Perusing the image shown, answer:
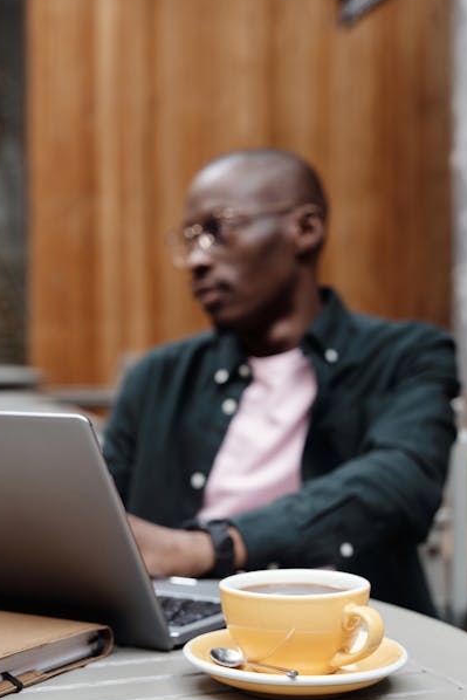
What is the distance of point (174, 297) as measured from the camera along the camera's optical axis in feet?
17.7

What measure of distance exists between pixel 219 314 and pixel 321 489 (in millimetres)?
424

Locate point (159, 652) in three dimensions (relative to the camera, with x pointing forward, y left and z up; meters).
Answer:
(0.89, 0.06, -0.25)

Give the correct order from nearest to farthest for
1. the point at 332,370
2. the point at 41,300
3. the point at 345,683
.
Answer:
1. the point at 345,683
2. the point at 332,370
3. the point at 41,300

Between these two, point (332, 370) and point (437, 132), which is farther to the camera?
point (437, 132)

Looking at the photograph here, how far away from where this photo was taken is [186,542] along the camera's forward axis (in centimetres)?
118

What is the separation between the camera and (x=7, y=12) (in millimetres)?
5202

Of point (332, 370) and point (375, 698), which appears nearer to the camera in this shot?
point (375, 698)

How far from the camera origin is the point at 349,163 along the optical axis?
5.65m

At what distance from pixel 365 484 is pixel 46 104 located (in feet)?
13.5

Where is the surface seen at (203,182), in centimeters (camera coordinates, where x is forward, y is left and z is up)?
(176, 5, 27)

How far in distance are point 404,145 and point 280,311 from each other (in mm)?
4103

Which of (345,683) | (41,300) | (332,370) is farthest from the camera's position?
(41,300)

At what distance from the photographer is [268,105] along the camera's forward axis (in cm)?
555

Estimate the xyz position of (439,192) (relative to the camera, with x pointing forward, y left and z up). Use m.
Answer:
(5.72, -1.08, 0.83)

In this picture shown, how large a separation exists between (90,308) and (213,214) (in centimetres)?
363

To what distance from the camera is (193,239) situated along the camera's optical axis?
5.70ft

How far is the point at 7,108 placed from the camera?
5200 millimetres

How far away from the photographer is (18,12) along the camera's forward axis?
5.21m

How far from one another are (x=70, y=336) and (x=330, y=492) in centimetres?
398

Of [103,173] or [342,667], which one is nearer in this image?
[342,667]

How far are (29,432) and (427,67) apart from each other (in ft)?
17.2

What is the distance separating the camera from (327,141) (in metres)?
5.63
